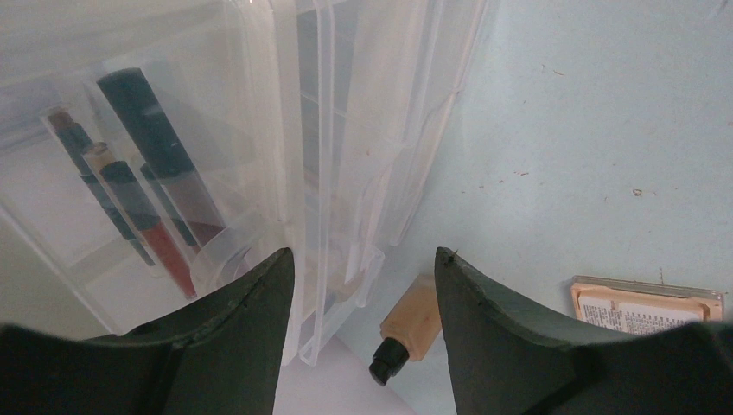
**From the beige bottle at 411,328, in which camera directions and by how much does the black cap at 390,358 lie? Left/right, up/down, forward/back please. (in millimeters)**
left 17 mm, down 21 mm, back 8 mm

**For grasp planning: is the width of the black cap at 390,358 less than 33 mm?**
yep

